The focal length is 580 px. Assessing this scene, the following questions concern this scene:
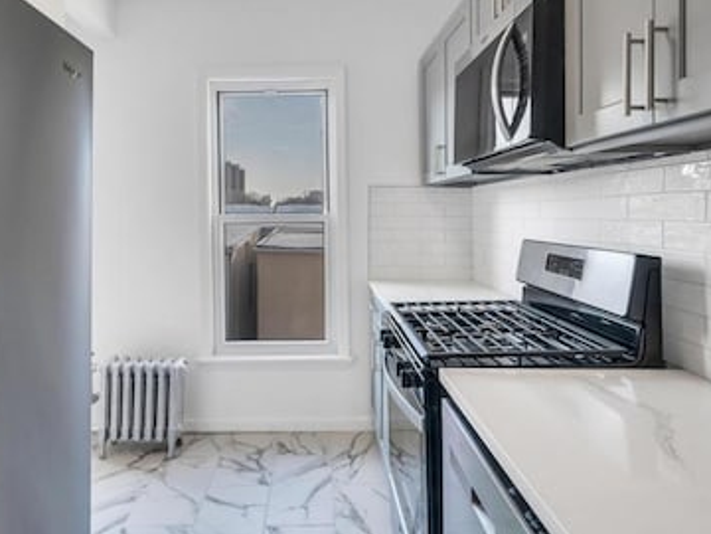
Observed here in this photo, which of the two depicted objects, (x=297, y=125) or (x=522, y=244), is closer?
(x=522, y=244)

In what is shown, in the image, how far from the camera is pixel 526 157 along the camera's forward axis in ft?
6.06

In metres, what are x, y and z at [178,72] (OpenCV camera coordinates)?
(-1.05, -1.15, 3.30)

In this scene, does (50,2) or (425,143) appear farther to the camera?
(425,143)

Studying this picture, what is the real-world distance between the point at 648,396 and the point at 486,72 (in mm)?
1147

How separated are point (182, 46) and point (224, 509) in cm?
248

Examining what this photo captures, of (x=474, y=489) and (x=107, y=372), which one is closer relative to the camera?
(x=474, y=489)

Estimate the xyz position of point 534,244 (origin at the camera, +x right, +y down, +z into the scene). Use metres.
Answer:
(0.69, -0.10, 2.34)

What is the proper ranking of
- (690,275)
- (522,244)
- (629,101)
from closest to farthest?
(629,101) < (690,275) < (522,244)

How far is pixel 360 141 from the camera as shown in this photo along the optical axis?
11.3 ft

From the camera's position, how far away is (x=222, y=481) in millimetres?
2955

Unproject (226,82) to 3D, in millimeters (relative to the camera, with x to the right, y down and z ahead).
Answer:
(-777, -1110, 3364)

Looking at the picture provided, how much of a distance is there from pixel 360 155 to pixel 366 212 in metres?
0.34

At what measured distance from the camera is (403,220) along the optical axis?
3496mm

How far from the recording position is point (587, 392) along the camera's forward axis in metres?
1.41

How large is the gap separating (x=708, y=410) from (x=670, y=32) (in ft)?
2.51

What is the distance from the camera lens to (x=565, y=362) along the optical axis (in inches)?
63.1

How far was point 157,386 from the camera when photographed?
3258mm

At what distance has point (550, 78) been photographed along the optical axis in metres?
1.52

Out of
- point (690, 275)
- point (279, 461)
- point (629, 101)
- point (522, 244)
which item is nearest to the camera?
point (629, 101)

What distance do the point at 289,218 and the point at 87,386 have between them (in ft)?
7.59

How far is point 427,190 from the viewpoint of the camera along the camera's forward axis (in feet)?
11.4

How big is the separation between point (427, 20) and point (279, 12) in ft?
2.88
